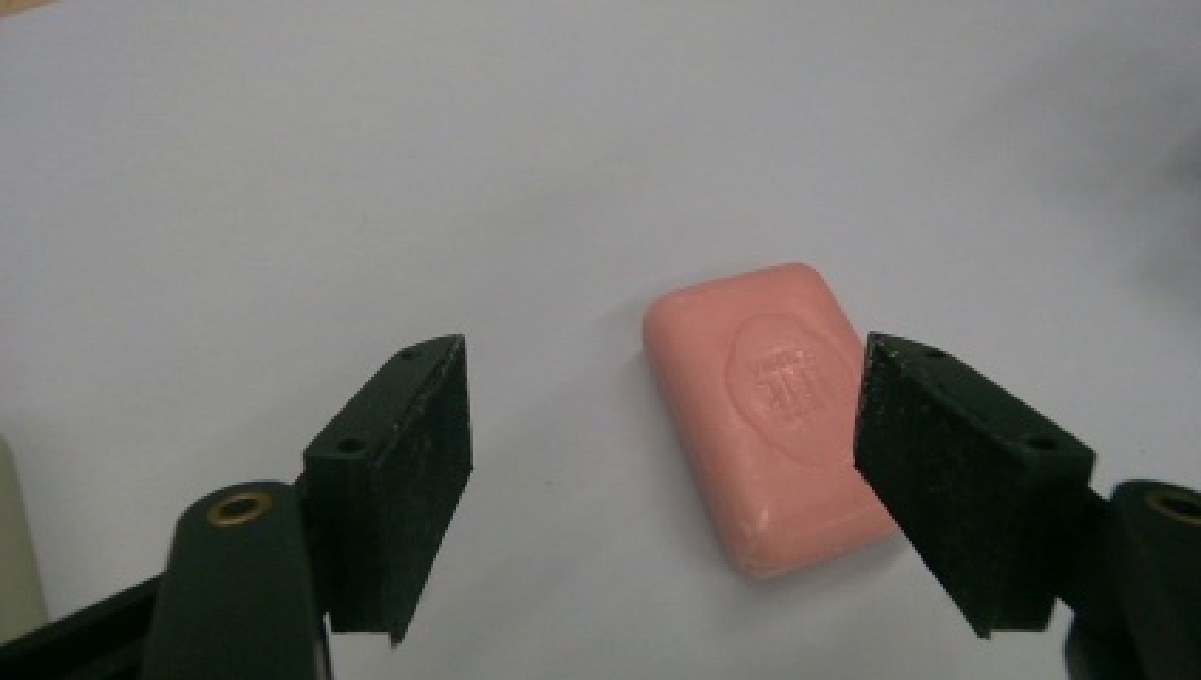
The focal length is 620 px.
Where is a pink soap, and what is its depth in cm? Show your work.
Pixel: (771, 412)
Opposite edges: (731, 278), (824, 558)
Size in pixels = √((824 − 731)² + (558 − 278)²) = 295 px
Real size ≈ 7.5 cm
Distance from the camera = focal length × real size / size in pixels = 620 × 7.5 / 295 = 15.8 cm
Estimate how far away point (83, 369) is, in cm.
18.5
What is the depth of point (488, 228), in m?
0.214
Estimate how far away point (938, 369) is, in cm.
8.6
